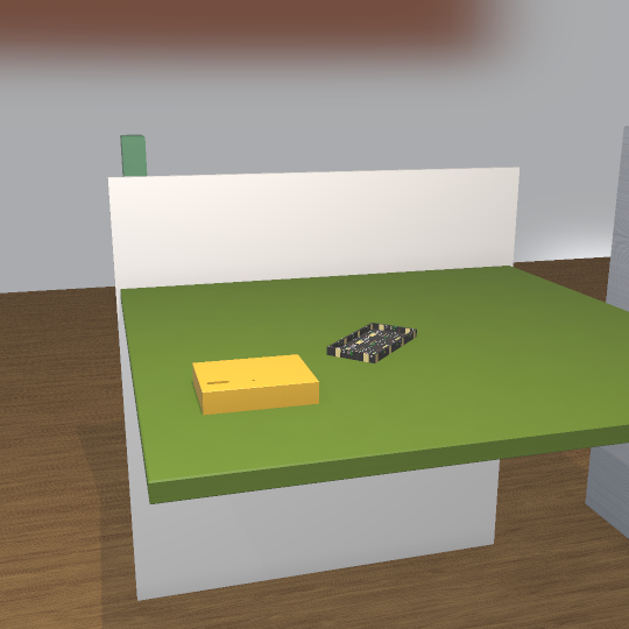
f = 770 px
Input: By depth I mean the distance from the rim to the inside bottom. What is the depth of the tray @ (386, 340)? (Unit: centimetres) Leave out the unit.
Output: 1.1
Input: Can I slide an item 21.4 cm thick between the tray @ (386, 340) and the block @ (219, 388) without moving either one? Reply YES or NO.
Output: NO.
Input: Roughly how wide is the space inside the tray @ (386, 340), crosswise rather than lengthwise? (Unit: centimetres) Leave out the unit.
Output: 8.3
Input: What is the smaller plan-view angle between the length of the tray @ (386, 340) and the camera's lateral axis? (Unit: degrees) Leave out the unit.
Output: 60
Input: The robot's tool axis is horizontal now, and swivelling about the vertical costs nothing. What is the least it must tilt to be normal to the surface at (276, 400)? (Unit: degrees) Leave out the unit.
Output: 0
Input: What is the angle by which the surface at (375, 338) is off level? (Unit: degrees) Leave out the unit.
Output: 0
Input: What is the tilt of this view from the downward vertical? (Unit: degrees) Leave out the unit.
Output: 75
